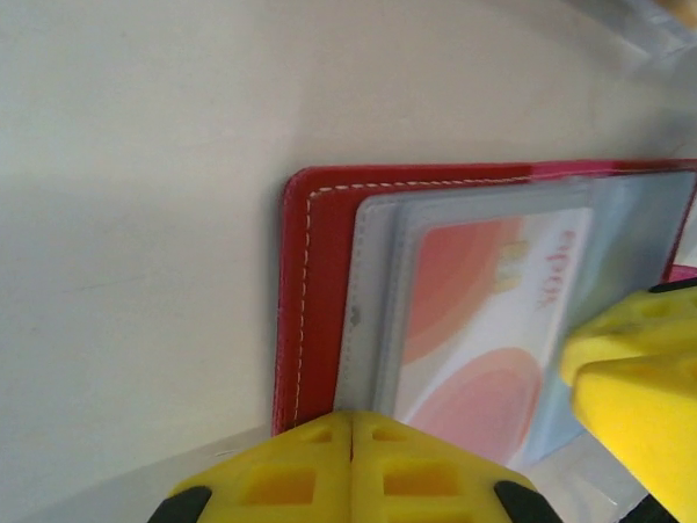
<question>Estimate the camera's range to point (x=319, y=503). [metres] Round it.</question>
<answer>0.06 metres</answer>
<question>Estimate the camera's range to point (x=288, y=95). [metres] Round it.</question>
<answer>0.07 metres</answer>
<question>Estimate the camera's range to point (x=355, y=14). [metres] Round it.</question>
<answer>0.07 metres</answer>
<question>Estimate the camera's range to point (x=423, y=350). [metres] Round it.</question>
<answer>0.10 metres</answer>
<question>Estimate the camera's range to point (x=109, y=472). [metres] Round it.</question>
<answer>0.07 metres</answer>
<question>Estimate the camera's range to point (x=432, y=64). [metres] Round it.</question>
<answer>0.08 metres</answer>
